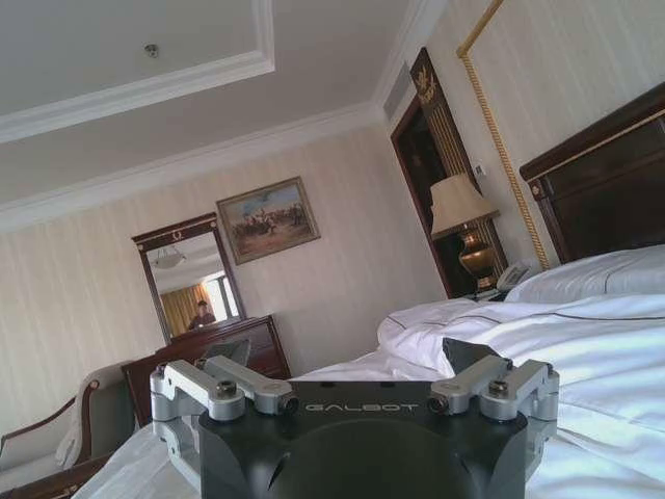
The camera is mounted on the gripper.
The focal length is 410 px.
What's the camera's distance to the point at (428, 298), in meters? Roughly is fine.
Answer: Estimated at 3.7 m.
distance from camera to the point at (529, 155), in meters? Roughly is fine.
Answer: Around 2.1 m.
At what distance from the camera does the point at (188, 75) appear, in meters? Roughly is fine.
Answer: The point at (188, 75) sits about 2.7 m away.
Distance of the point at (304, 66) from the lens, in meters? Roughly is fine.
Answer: Close to 2.9 m.
